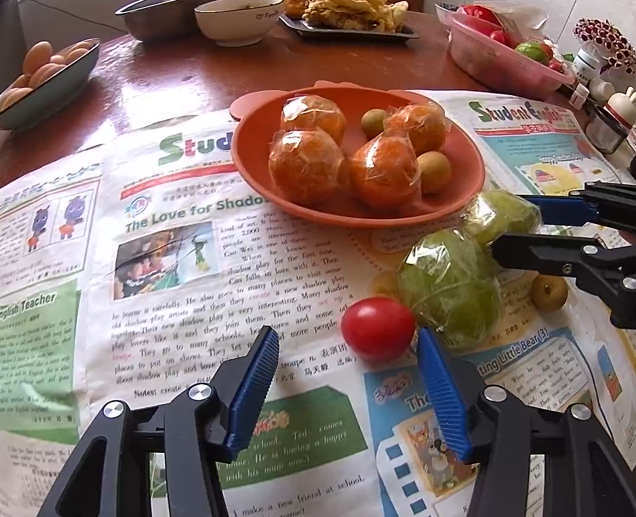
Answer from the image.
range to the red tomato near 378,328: 0.11 m.
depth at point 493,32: 0.33 m.
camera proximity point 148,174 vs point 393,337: Point 393,337.
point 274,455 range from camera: 0.10 m.
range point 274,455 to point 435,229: 0.15 m.
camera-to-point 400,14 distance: 0.35 m.
